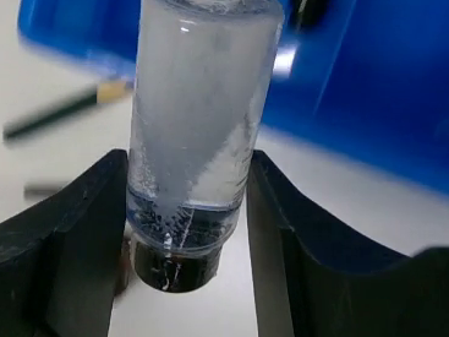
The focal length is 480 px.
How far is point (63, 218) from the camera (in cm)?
9.0
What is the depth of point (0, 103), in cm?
38.4
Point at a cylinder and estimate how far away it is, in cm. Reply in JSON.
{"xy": [201, 128], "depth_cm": 11.2}
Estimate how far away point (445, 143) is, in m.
0.284
